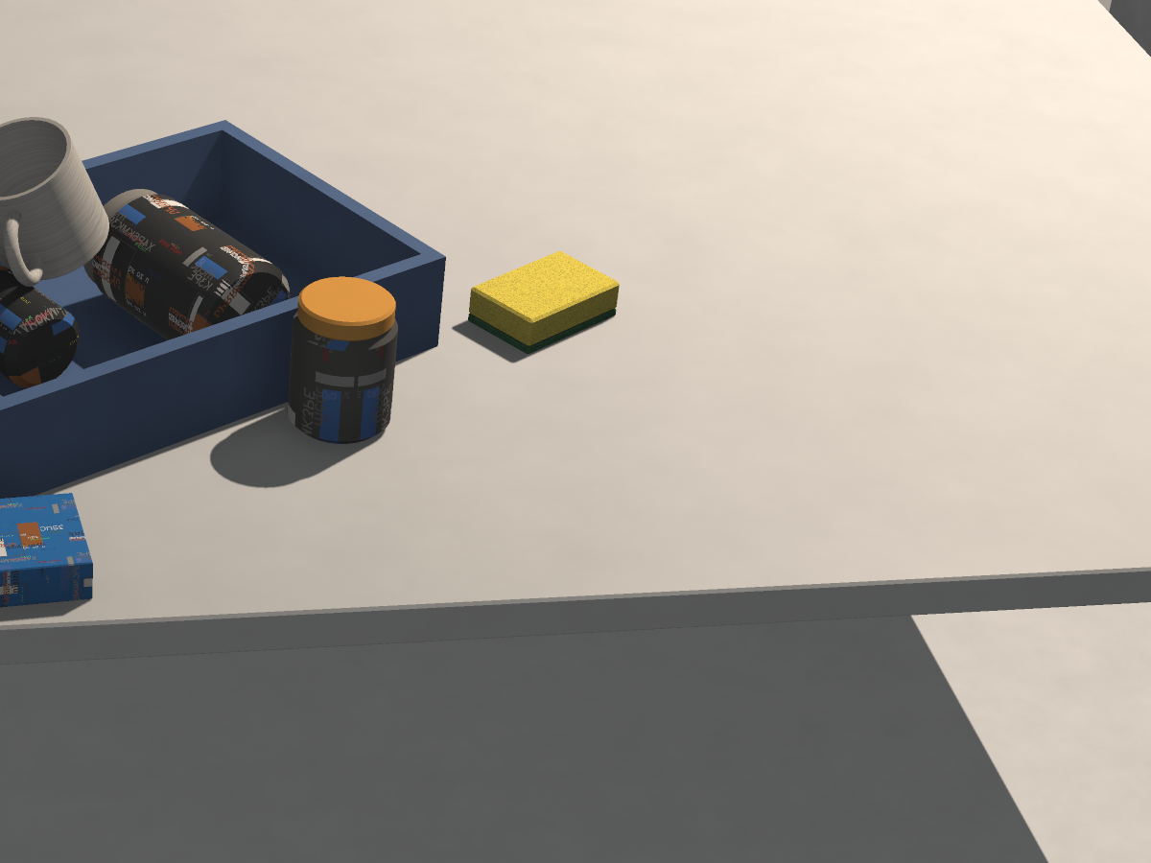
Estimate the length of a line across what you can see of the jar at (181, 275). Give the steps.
Actual size ≈ 8.5 cm
Edge pixels: (148, 326), (214, 226)
Size in pixels = √((214 − 148)² + (326 − 226)²) = 120 px
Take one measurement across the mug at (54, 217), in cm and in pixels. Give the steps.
Actual size ≈ 10.9 cm
Edge pixels: (54, 121), (54, 277)
Size in pixels = 277 − 121 = 156 px
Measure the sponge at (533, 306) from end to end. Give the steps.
Actual size ≈ 10.6 cm
Edge pixels: (481, 328), (606, 276)
Size in pixels = √((606 − 481)² + (328 − 276)²) = 135 px
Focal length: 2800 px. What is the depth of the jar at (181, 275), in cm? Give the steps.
Distance from the camera = focal length × actual size / size in pixels = 2800 × 8.5 / 120 = 198.3 cm
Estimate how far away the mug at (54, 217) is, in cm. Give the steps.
Distance from the camera = focal length × actual size / size in pixels = 2800 × 10.9 / 156 = 195.6 cm
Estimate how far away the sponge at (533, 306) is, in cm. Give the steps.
Distance from the camera = focal length × actual size / size in pixels = 2800 × 10.6 / 135 = 219.9 cm
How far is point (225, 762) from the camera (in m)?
2.83
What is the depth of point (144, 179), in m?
2.12
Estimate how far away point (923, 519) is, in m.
1.93
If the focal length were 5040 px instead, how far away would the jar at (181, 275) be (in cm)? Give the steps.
Distance from the camera = focal length × actual size / size in pixels = 5040 × 8.5 / 120 = 357.0 cm
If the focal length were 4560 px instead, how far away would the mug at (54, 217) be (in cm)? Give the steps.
Distance from the camera = focal length × actual size / size in pixels = 4560 × 10.9 / 156 = 318.6 cm
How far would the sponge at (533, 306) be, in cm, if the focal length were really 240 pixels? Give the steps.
Distance from the camera = focal length × actual size / size in pixels = 240 × 10.6 / 135 = 18.8 cm
